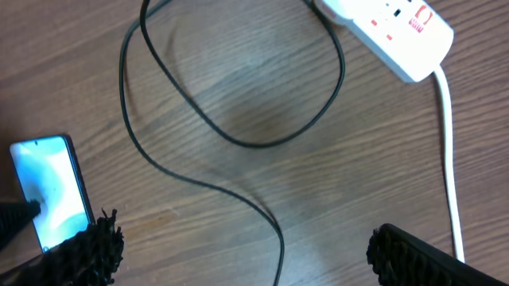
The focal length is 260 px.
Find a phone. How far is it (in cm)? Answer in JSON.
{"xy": [44, 160], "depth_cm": 31.4}
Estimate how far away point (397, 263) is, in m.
0.083
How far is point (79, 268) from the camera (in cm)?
7.1
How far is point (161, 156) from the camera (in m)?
0.319
